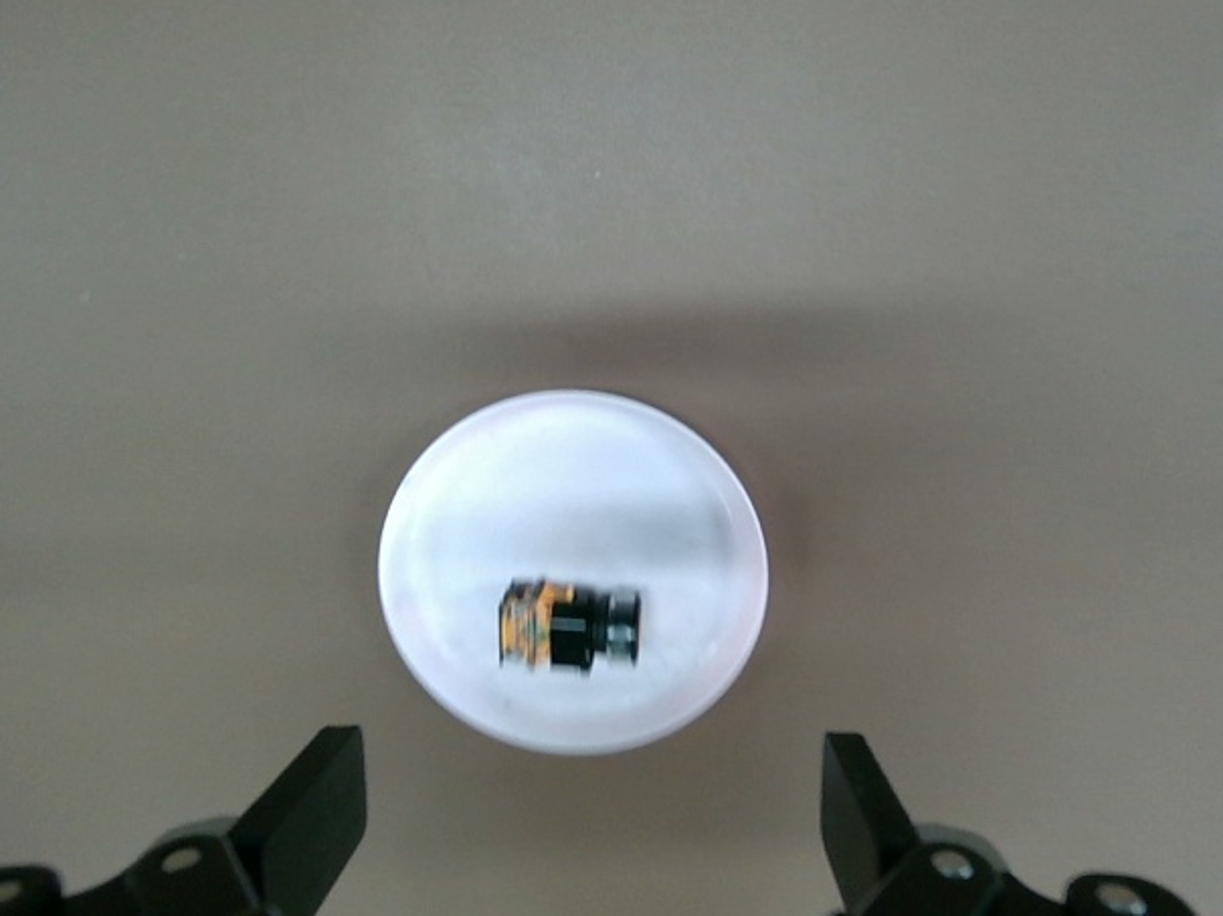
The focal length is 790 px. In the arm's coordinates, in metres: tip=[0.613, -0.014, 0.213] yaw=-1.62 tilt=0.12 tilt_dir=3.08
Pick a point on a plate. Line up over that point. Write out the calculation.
Plate: at (585, 474)
Spot straight below the gripper: (625, 482)
Gap right in the picture ≈ -0.019 m
Gap up in the picture ≈ 0.005 m
Picture right, in the arm's axes = (cos(yaw), sin(yaw)) = (cos(-1.62), sin(-1.62)) = (-0.049, -0.999)
Picture up, in the arm's axes = (-sin(yaw), cos(yaw)) = (0.999, -0.049)
Move = gap right * picture right + gap up * picture up = -0.019 * (-0.049, -0.999) + 0.005 * (0.999, -0.049) = (0.006, 0.019) m
Target = tip + move = (0.613, -0.014) + (0.006, 0.019) = (0.619, 0.005) m
Distance to move = sqrt(0.006^2 + 0.019^2) = 0.01992 m
Lined up to begin with (within 0.02 m)? 0.01992 < 0.02, so yes
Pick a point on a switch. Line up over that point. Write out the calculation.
Switch: at (569, 627)
Spot straight below the gripper: (625, 482)
Gap right in the picture ≈ -0.027 m
Gap up in the picture ≈ -0.062 m
Picture right, in the arm's axes = (cos(yaw), sin(yaw)) = (cos(-1.62), sin(-1.62)) = (-0.049, -0.999)
Picture up, in the arm's axes = (-sin(yaw), cos(yaw)) = (0.999, -0.049)
Move = gap right * picture right + gap up * picture up = -0.027 * (-0.049, -0.999) + (-0.062) * (0.999, -0.049) = (-0.061, 0.030) m
Target = tip + move = (0.613, -0.014) + (-0.061, 0.030) = (0.552, 0.016) m
Distance to move = sqrt((-0.061)^2 + 0.030^2) = 0.068 m
Lined up to begin with (within 0.02 m)? 0.068 >= 0.02, so no
